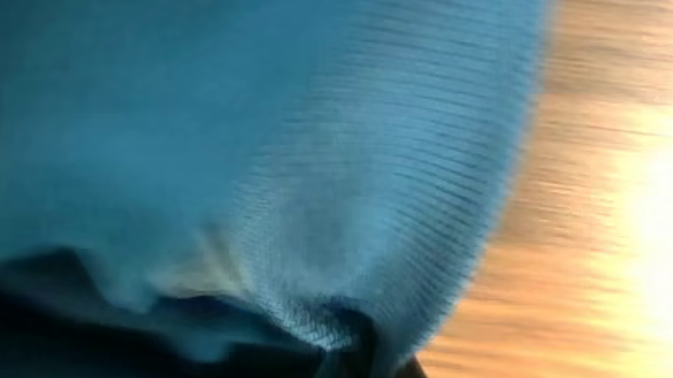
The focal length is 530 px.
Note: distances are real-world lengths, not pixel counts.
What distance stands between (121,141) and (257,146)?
0.107 ft

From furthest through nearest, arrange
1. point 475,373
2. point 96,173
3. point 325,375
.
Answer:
point 475,373 > point 96,173 > point 325,375

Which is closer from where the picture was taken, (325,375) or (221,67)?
(325,375)

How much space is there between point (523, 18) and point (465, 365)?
121mm

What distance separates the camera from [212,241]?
0.470 feet

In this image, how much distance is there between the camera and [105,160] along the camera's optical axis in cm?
13.4

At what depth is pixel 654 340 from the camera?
15.7 centimetres

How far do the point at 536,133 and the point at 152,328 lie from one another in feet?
0.383

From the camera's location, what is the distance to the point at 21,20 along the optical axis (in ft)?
0.391

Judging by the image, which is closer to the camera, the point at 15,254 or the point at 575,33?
the point at 575,33

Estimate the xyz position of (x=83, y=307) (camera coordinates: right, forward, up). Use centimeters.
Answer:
(-6.9, 15.0, -3.2)

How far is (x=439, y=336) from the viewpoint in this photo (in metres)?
0.169

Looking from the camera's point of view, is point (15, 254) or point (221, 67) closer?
point (221, 67)

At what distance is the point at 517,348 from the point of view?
169mm

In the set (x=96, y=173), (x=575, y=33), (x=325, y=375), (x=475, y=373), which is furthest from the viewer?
(x=475, y=373)

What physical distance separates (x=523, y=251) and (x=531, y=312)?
0.082ft

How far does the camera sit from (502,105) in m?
0.117

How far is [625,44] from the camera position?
11.2 centimetres

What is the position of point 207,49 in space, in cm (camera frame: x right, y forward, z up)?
(-2.8, 11.8, 3.1)

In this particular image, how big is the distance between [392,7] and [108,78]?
0.067 meters

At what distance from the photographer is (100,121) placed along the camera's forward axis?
0.129 metres

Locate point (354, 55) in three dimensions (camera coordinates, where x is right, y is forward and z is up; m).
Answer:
(0.004, 0.116, 0.030)
